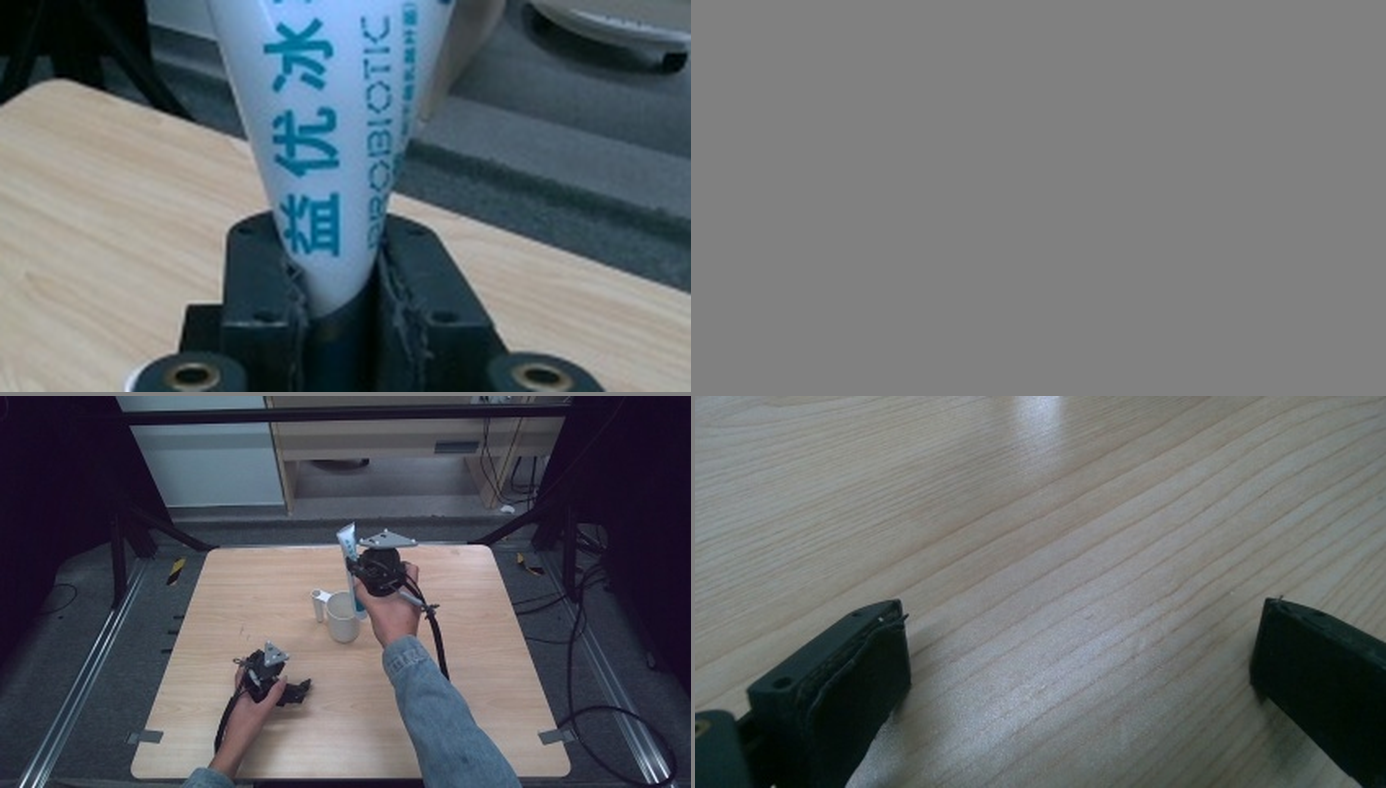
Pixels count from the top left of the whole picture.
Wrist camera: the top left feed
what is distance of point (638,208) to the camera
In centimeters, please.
148.6 cm.
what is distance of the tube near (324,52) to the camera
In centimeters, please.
7.8 cm.
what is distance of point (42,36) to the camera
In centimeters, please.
143.2 cm.
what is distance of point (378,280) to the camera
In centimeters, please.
9.1 cm.
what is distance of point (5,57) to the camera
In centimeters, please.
172.4 cm.
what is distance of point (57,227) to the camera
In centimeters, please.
43.4 cm.
